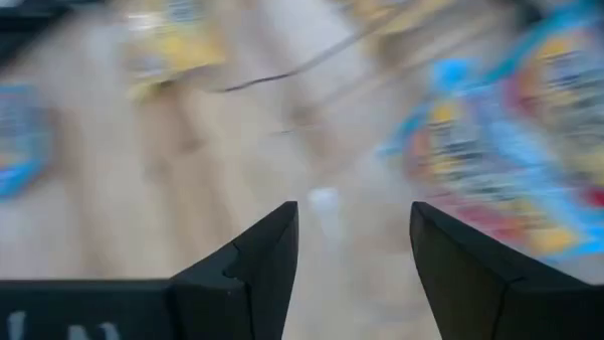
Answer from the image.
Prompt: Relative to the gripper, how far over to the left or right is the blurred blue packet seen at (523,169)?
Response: It comes to 11 centimeters to the right.

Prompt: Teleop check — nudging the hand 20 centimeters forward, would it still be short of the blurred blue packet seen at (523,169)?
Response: nope

